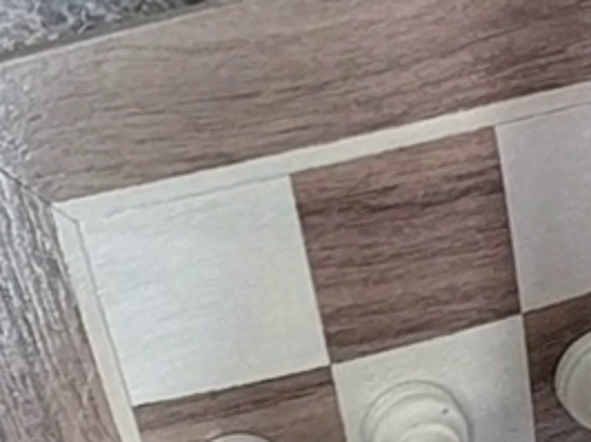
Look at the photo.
What is the true 3D distance from point [58, 234] to point [543, 387]? 7.9 cm
How far away does point [105, 129] sit from the point where this was shot? 10.2 cm
Tell me the distance between the camera and point [45, 249]. 10.6 cm
What's the straight distance from point [96, 174] over to point [45, 249]? 1.4 cm
Work out how far point [383, 96] is from point [105, 129]. 3.9 cm
